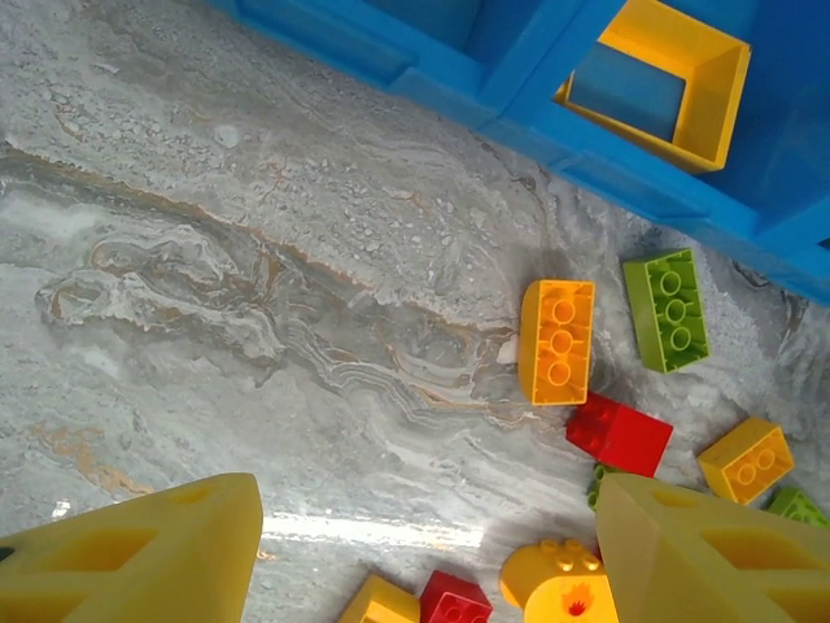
50 millimetres of clearance, enough for the red square brick located at 620,435? -> yep
Give an estimate of the overall length of the red square brick located at 620,435. -> 50 millimetres
How far would I have to move to get from the green brick located at 669,309 to the red square brick located at 620,435 in a straight line? -> 78 millimetres
Find the depth of the round orange brick located at 564,584. -> 264 millimetres
